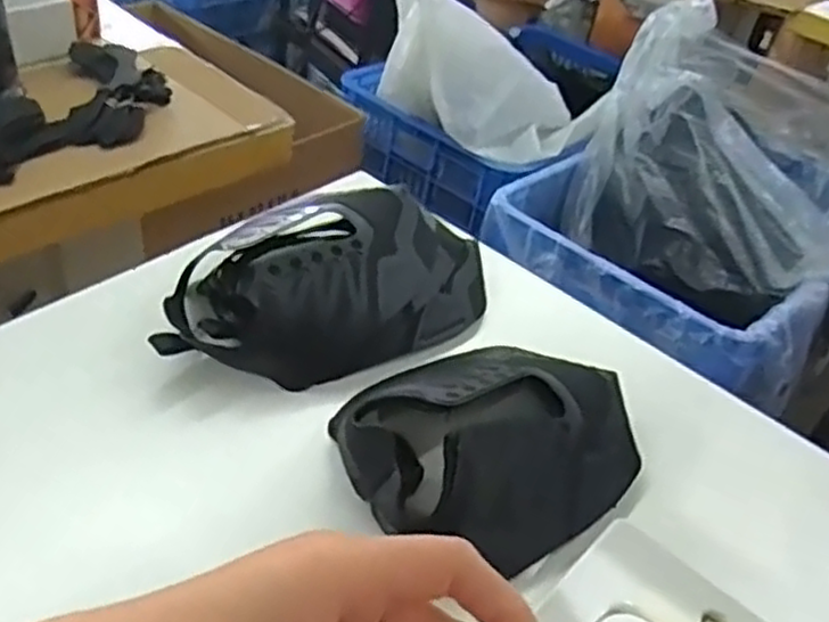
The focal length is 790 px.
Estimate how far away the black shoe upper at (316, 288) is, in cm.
59.7
